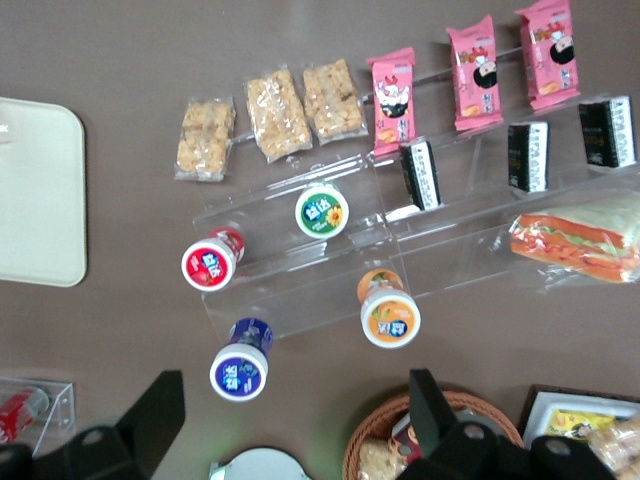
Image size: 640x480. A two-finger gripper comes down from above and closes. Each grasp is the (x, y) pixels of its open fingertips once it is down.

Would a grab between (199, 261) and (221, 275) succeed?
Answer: No

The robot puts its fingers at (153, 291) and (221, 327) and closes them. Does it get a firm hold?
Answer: No

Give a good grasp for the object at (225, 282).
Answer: [[190, 236], [241, 282]]

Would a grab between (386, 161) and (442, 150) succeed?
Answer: Yes

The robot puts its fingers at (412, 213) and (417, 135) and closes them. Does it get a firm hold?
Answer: Yes

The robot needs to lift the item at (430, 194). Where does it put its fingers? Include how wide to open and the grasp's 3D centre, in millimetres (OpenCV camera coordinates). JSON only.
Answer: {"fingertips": [[396, 180], [439, 169]], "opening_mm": 50, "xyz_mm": [107, -76, 444]}

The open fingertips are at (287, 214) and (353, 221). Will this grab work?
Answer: Yes

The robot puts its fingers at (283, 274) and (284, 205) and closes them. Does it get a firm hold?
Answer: No

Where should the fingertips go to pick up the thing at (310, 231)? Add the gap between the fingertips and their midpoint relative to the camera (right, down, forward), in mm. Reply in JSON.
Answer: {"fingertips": [[287, 206], [355, 208]], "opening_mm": 74, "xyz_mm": [-3, -36, 427]}

